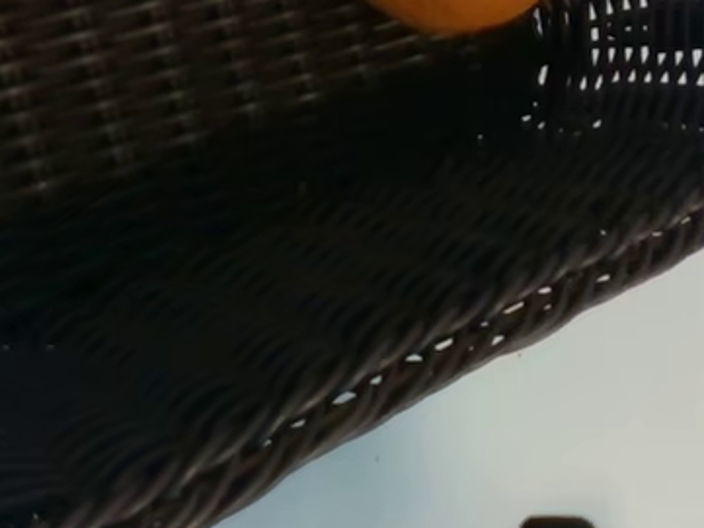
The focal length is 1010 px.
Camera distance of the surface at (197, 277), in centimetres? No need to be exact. 21
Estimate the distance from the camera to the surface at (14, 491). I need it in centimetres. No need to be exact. 15
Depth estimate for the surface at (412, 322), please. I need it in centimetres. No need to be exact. 17
